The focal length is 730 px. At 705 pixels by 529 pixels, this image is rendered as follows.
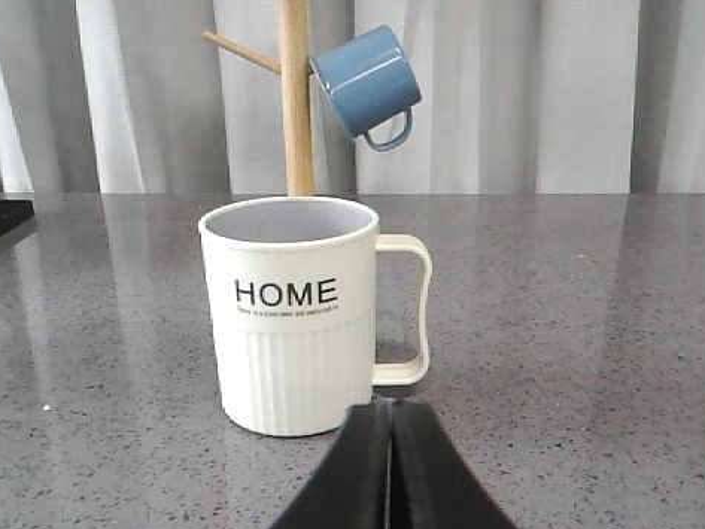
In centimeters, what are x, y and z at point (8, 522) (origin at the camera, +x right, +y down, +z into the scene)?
(-13.6, 10.2, 29.7)

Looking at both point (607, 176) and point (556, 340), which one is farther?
point (607, 176)

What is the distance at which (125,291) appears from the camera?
1.708 ft

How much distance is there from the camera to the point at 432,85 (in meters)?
0.718

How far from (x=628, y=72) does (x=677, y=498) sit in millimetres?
505

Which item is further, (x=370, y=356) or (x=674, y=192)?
(x=674, y=192)

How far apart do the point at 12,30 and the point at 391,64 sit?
1.337 feet

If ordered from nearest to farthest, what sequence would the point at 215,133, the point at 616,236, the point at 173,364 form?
1. the point at 173,364
2. the point at 616,236
3. the point at 215,133

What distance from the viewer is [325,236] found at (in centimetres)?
38.3

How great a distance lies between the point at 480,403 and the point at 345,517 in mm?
302

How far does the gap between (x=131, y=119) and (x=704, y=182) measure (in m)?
0.581

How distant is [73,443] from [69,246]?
11.94 inches

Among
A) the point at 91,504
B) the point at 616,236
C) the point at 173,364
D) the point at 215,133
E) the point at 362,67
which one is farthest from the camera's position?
the point at 215,133

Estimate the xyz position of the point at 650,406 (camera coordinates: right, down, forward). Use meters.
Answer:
(0.150, 0.071, 0.363)

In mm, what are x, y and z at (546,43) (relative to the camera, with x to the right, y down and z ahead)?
(187, -212, 707)

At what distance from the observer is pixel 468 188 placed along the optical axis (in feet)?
2.500

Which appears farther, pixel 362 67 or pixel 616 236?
pixel 616 236

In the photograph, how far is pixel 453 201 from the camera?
724 millimetres

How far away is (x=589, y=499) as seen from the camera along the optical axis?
0.978ft

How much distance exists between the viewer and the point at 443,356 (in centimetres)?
41.9

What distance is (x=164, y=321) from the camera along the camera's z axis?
474 millimetres

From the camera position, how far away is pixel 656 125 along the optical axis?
2.419 ft

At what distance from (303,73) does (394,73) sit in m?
0.073
